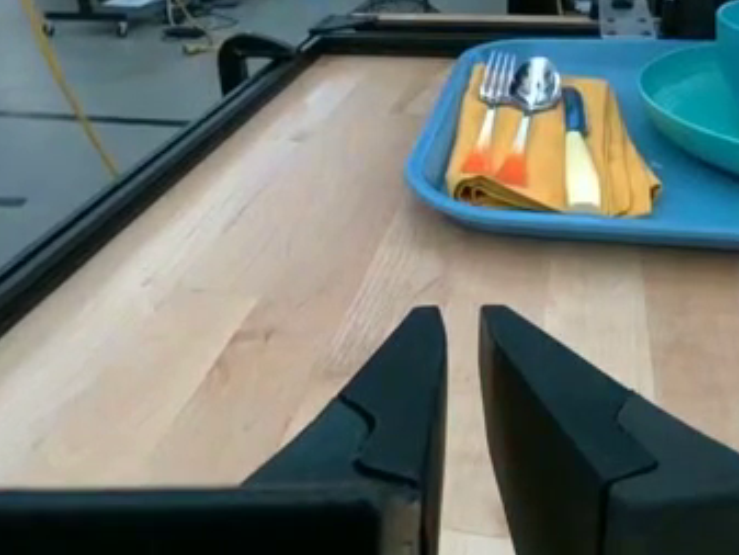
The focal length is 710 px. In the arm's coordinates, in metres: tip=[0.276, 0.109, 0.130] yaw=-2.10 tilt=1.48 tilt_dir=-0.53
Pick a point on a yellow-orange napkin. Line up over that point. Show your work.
Yellow-orange napkin: pixel (628, 178)
Spot straight below the gripper: below the image
Offset right in the image: about 0.131 m
Offset up in the image: about 0.307 m
Image right, in the arm's axes = (cos(yaw), sin(yaw)) = (cos(-2.10), sin(-2.10)) = (-0.505, -0.863)
Image up, in the arm's axes = (-sin(yaw), cos(yaw)) = (0.863, -0.505)
Move = offset right * image right + offset up * image up = 0.131 * (-0.505, -0.863) + 0.307 * (0.863, -0.505) = (0.199, -0.268) m
Goal = tip + move = (0.276, 0.109) + (0.199, -0.268) = (0.475, -0.159) m
Distance to move = sqrt(0.199^2 + (-0.268)^2) = 0.334 m
Already lined up (within 0.02 m)? 0.334 >= 0.02, so no
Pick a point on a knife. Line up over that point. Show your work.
Knife: pixel (584, 178)
Spot straight below the gripper: below the image
Offset right in the image: about 0.103 m
Offset up in the image: about 0.305 m
Image right, in the arm's axes = (cos(yaw), sin(yaw)) = (cos(-2.10), sin(-2.10)) = (-0.505, -0.863)
Image up, in the arm's axes = (-sin(yaw), cos(yaw)) = (0.863, -0.505)
Move = offset right * image right + offset up * image up = 0.103 * (-0.505, -0.863) + 0.305 * (0.863, -0.505) = (0.211, -0.243) m
Goal = tip + move = (0.276, 0.109) + (0.211, -0.243) = (0.487, -0.134) m
Distance to move = sqrt(0.211^2 + (-0.243)^2) = 0.322 m
Already lined up (within 0.02 m)? 0.322 >= 0.02, so no
